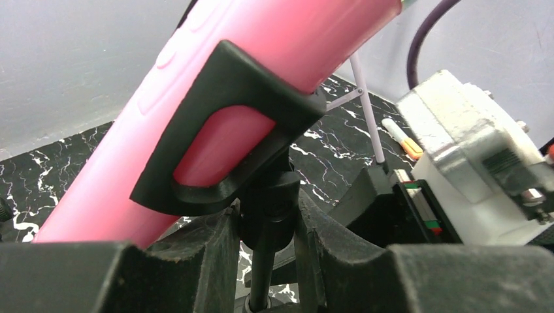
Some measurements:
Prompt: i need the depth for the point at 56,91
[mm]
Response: 506 mm

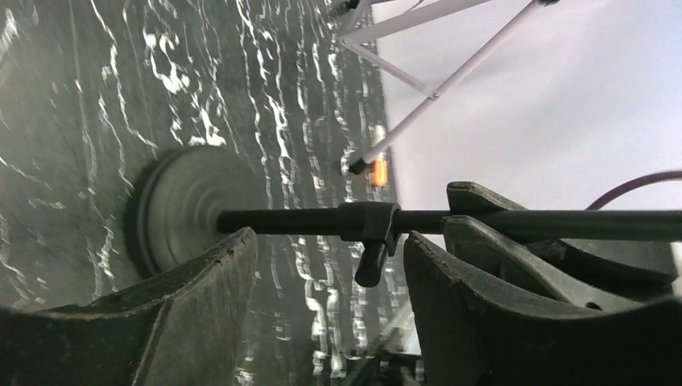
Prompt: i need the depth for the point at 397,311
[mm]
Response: 629 mm

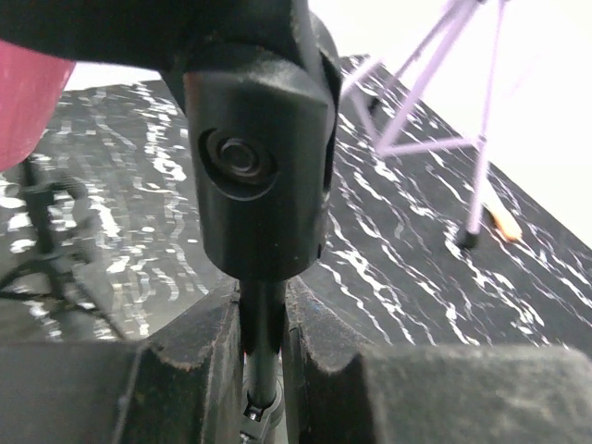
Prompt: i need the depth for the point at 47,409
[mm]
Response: 28 mm

